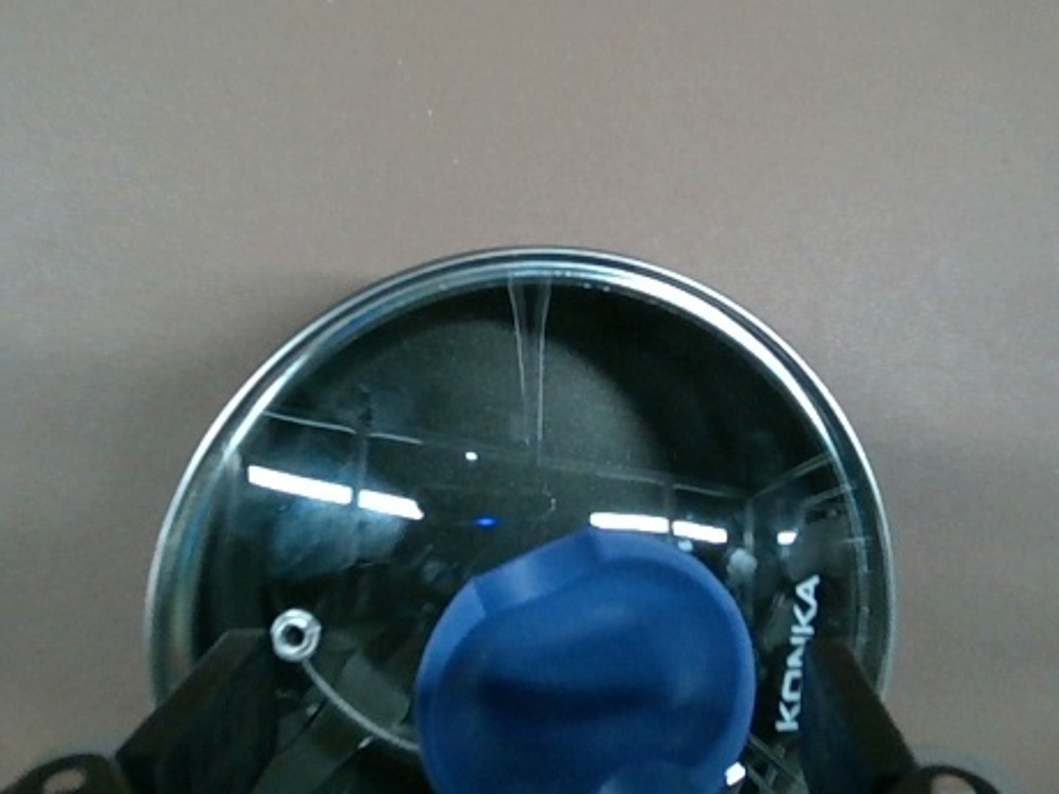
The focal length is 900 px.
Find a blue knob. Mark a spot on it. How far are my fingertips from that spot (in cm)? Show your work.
Where the fingertips would meet: pixel (539, 689), depth ≈ 16.4 cm
Blue knob: pixel (582, 693), depth ≈ 15.4 cm
Forward = object depth − fingertip depth = 15.4 − 16.4 = -1.0 cm
Right of the fingertips ≈ 0.8 cm
Down from the fingertips ≈ -0.3 cm
Distance = √(forward² + right² + down²) = √((-1.0)² + 0.8² + (-0.3)²) = 1.3 cm
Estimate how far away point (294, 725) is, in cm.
20.6
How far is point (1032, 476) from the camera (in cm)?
32.5
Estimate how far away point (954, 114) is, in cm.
32.0
